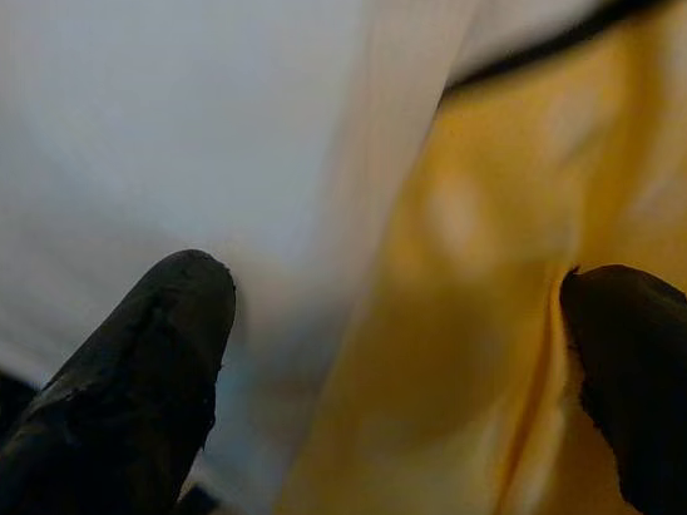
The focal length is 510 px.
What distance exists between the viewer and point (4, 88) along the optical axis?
4.05 inches

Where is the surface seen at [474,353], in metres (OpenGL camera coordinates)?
(0.026, -0.019, -0.101)

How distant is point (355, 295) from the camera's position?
0.112 m

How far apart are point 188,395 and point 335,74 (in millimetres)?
65

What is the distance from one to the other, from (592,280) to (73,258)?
107 mm

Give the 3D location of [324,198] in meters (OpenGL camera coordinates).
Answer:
(-0.004, 0.012, -0.105)

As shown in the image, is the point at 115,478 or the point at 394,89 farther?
the point at 394,89

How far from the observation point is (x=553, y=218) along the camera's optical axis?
95mm

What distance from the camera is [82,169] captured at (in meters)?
0.105

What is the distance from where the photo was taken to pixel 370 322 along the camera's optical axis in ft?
0.354

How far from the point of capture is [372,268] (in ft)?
0.361

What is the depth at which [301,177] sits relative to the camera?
4.08 inches

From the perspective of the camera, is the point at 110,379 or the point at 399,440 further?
the point at 399,440

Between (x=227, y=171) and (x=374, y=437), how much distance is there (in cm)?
6.4

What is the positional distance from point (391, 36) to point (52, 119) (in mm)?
70

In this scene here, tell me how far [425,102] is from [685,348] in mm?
63

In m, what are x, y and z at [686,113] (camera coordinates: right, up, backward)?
(0.059, 0.025, -0.085)

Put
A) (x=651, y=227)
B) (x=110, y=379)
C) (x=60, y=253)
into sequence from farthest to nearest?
(x=60, y=253)
(x=651, y=227)
(x=110, y=379)

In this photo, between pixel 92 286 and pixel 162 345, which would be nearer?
pixel 162 345

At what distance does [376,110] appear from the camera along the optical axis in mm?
103

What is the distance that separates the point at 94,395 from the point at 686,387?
0.074 meters

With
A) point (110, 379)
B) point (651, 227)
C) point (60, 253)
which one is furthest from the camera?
point (60, 253)

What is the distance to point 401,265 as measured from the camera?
10.9 cm
